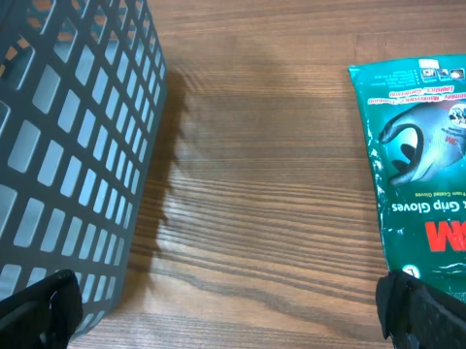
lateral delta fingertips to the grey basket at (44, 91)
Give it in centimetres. 10.8 cm to the left.
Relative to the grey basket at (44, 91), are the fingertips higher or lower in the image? Lower.
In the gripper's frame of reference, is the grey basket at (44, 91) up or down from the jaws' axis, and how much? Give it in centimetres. 3.7 cm up.
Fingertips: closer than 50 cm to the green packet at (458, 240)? Yes.
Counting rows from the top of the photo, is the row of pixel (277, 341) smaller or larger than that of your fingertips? Larger.
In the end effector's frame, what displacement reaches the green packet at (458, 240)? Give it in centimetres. 21.7 cm to the right, 11.7 cm down, 17.2 cm forward.
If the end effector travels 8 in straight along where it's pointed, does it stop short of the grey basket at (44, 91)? No.
